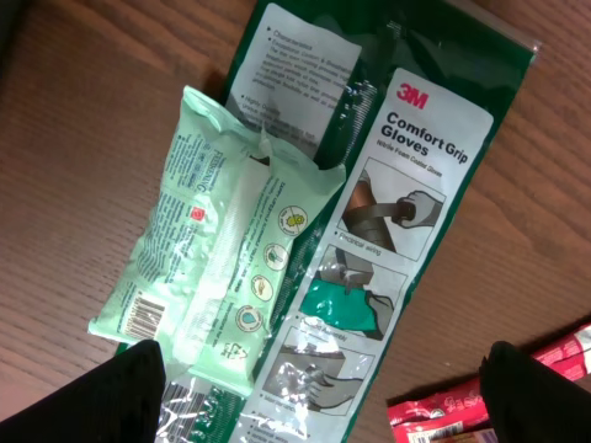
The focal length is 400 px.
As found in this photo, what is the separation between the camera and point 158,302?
0.186 m

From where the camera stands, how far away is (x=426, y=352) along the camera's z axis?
23.1cm

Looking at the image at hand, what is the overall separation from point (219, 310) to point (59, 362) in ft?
0.333

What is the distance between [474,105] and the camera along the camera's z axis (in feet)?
0.657

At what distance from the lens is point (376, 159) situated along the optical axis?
0.645ft

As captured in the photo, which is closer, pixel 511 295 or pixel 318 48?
pixel 318 48

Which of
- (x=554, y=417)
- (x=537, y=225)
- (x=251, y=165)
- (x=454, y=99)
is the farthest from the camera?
(x=537, y=225)

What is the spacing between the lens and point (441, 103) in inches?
7.77

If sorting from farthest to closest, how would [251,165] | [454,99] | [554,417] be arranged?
[454,99] > [251,165] > [554,417]

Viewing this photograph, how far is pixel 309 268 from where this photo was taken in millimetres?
204

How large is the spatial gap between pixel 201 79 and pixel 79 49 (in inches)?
2.32

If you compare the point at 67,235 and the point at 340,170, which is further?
the point at 67,235

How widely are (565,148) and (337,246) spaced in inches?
5.69

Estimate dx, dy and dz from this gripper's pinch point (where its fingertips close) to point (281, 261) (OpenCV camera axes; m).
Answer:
(-0.011, -0.016, 0.084)

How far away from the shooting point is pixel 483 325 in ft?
0.757

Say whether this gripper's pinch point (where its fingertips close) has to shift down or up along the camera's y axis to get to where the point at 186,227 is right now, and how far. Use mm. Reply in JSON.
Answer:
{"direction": "up", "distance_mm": 31}

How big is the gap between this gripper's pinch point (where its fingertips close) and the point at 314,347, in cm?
11.8

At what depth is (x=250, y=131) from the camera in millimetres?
184

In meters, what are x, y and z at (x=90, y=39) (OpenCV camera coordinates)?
(-0.099, -0.088, 0.199)

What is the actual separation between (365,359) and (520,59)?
17.9 centimetres

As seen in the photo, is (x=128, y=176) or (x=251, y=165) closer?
(x=251, y=165)

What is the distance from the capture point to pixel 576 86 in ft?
0.699

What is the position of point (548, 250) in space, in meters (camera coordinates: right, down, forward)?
(0.150, 0.017, 0.226)

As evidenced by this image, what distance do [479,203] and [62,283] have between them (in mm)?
230

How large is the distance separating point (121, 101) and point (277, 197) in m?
0.097

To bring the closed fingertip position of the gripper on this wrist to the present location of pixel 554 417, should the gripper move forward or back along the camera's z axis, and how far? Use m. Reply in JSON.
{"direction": "back", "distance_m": 0.031}

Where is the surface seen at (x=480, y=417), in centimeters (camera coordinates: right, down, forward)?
(10.9, 11.5, 22.6)
